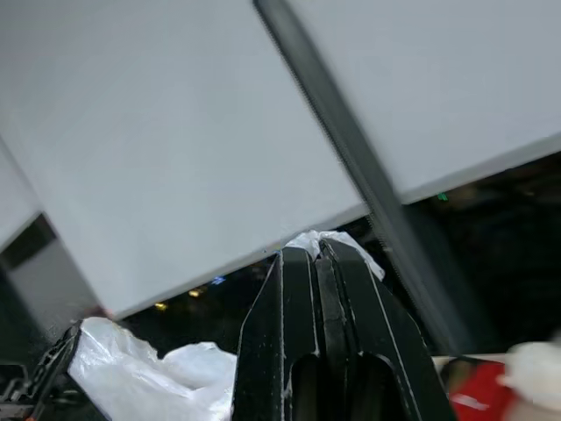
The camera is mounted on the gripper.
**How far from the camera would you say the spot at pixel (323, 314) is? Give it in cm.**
7.0 cm

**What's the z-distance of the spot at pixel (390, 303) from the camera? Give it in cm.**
6.9 cm

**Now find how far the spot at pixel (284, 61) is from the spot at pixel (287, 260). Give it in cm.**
72.8 cm

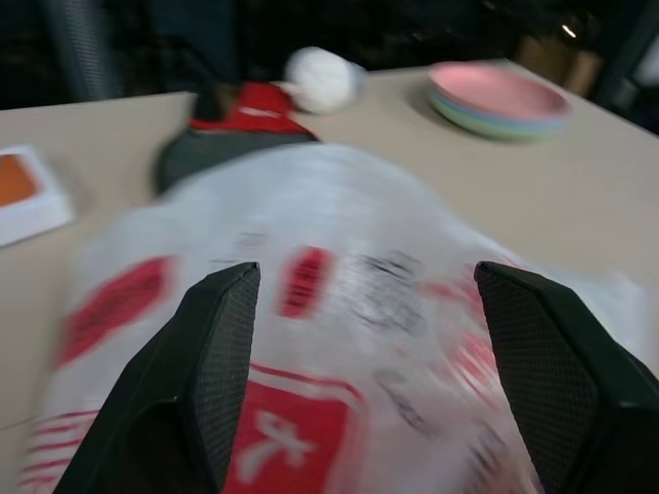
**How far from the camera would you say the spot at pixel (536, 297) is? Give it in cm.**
7.6 cm

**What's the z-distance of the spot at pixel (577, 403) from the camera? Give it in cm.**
6.3 cm

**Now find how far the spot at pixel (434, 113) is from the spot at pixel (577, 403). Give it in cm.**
54.8 cm

